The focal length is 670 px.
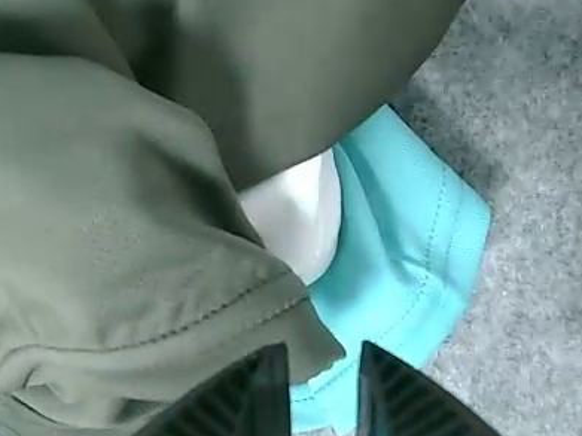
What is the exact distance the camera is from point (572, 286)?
8.92 inches

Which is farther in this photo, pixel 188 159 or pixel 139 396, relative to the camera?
pixel 139 396

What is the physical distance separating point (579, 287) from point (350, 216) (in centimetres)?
9.2

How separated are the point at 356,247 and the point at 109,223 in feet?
0.276

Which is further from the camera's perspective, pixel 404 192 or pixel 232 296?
pixel 404 192

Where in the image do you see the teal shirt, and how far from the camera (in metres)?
(402,249), 0.196 metres

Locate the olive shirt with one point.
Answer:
[76, 115]

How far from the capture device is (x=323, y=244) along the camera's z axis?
0.610 ft

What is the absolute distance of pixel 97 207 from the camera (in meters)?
0.128

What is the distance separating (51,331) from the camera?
0.149 metres

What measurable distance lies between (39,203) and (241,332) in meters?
0.048

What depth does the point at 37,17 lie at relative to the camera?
0.141 m

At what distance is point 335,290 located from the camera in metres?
0.200

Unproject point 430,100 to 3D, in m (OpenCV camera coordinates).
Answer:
(0.046, -0.039, 0.222)

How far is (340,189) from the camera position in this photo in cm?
19.0

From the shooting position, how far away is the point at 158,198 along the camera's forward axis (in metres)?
0.132

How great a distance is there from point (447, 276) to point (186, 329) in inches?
3.49

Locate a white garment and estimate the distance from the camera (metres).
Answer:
(298, 222), 0.172 metres

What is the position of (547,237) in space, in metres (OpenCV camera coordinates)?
(0.087, 0.007, 0.225)
